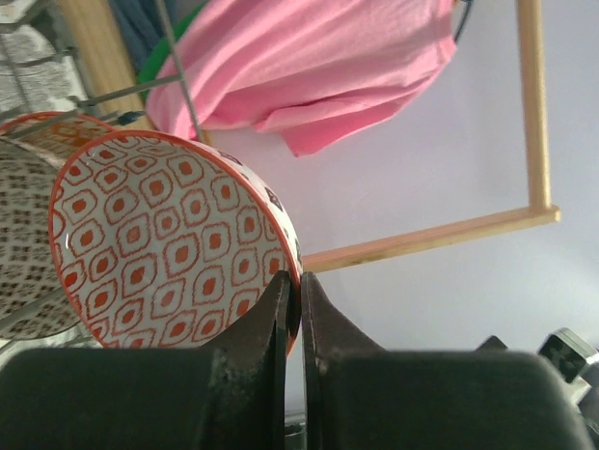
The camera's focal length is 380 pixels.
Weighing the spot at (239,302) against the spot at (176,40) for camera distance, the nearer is the spot at (239,302).
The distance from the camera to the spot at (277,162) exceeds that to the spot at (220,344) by 62.8cm.
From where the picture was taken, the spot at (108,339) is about 17.2cm away.
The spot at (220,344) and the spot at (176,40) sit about 43.7cm from each other.
